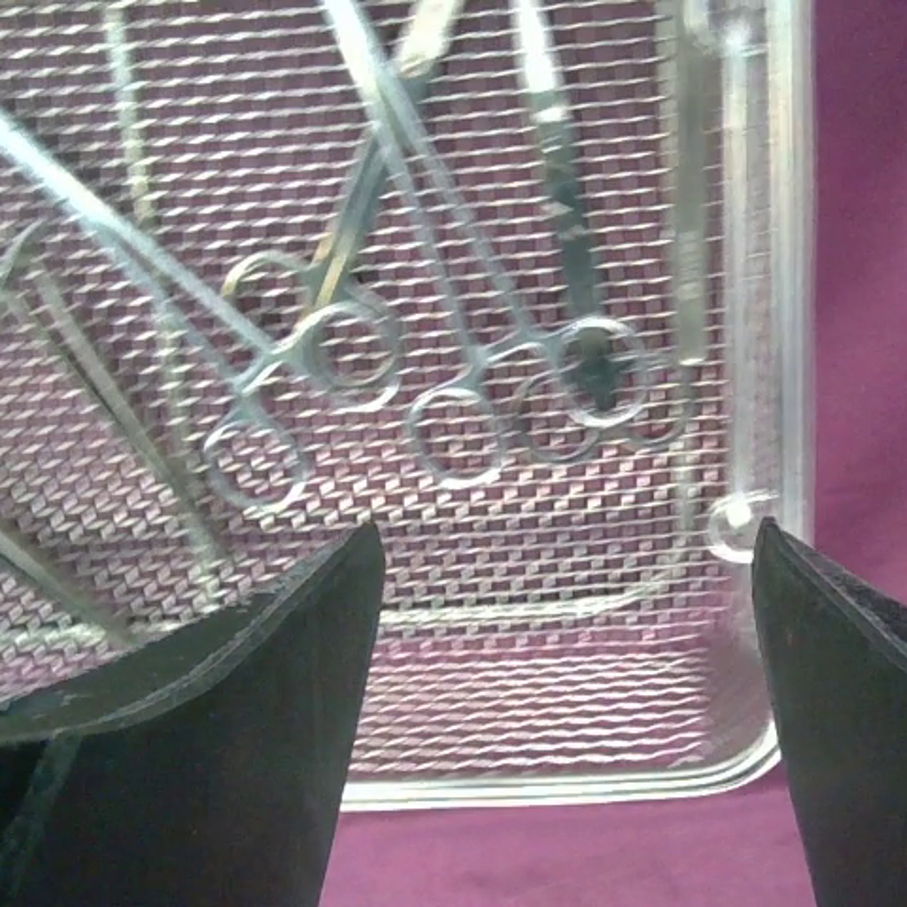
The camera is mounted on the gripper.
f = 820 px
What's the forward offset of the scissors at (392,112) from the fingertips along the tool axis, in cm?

Roughly 13.1 centimetres ahead of the tips.

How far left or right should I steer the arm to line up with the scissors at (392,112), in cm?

My estimate is 4.8 centimetres left.

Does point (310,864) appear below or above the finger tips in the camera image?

Point (310,864) appears below the finger tips in the camera image.

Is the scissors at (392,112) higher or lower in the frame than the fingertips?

In the frame, the scissors at (392,112) appears higher than the fingertips.

